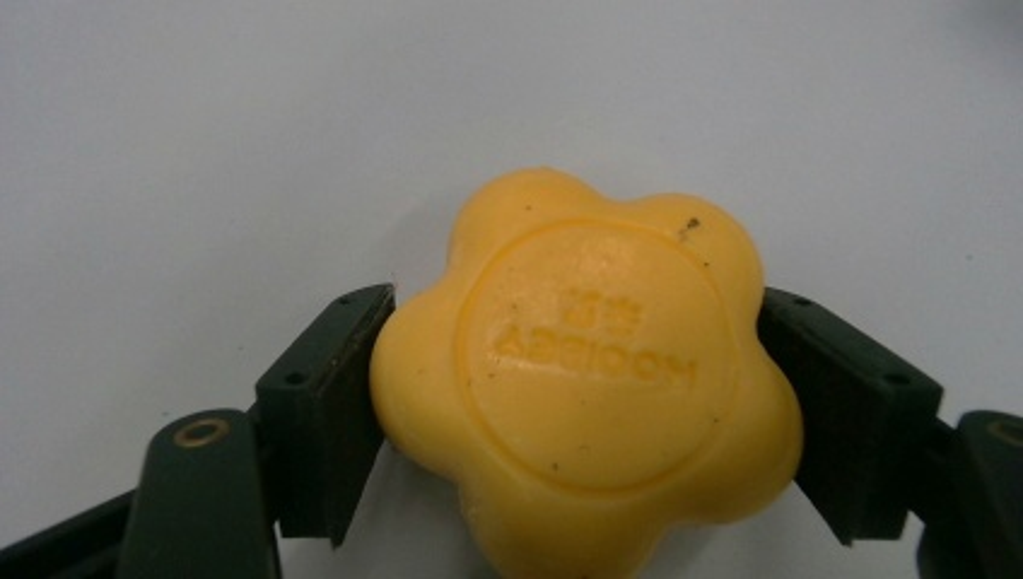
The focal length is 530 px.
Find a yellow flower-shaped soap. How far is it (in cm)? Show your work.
Pixel: (585, 392)
Edge pixels: (490, 183), (666, 527)
Span in the image = sqrt((666 - 490)^2 + (527 - 183)^2) = 386 px
Physical span: about 5.2 cm
Distance = focal length * physical span / span in the image = 530 * 5.2 / 386 = 7.1 cm
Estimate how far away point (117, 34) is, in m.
0.131
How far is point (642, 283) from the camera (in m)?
0.067
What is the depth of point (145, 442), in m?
0.102
